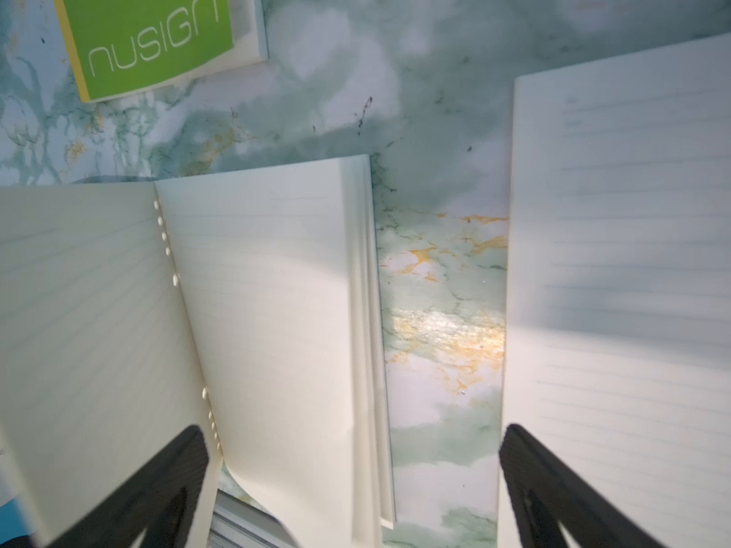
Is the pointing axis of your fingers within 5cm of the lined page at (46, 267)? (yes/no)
no
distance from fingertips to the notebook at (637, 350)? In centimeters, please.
The fingertips are 11cm from the notebook at (637, 350).
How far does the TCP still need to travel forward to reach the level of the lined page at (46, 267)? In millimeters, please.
Around 36mm forward.
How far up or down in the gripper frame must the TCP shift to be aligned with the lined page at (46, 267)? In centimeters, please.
It's 4cm up.
